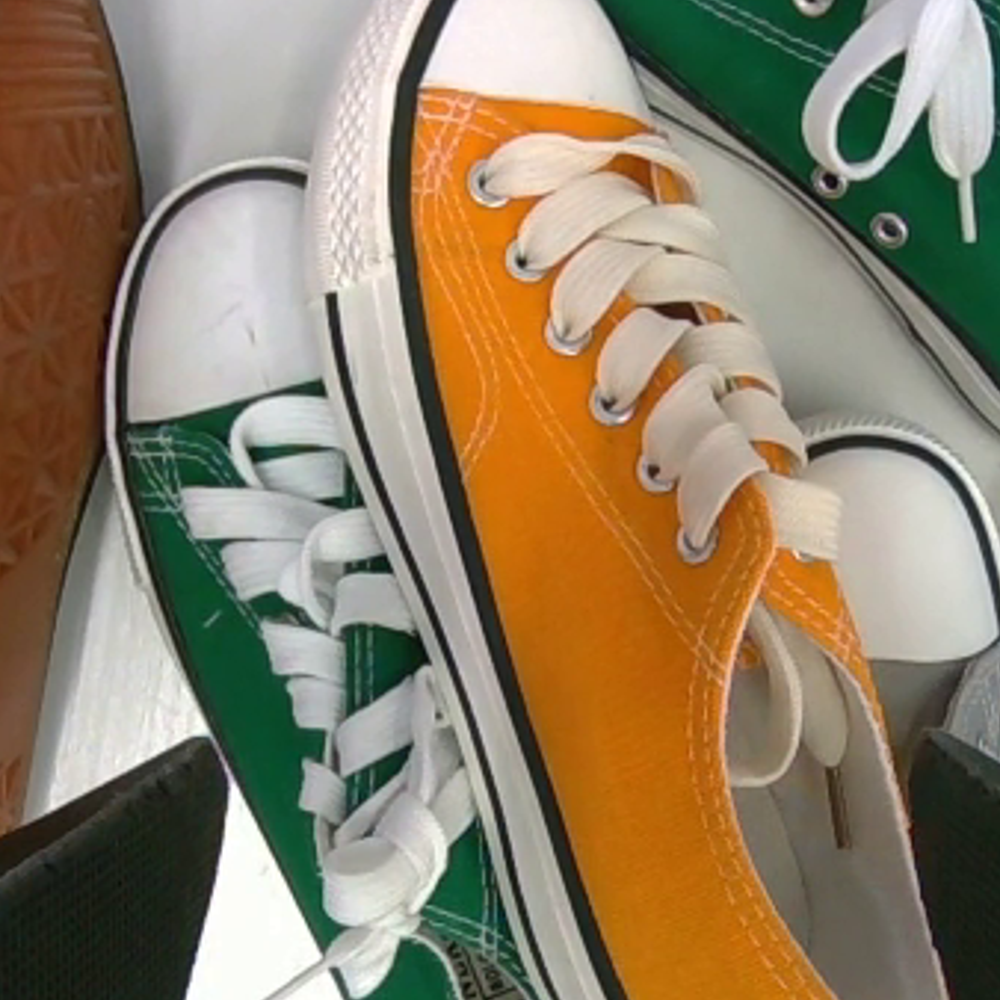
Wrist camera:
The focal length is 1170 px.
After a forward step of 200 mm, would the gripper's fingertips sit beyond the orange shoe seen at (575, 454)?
yes
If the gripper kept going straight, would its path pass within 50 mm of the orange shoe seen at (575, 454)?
yes
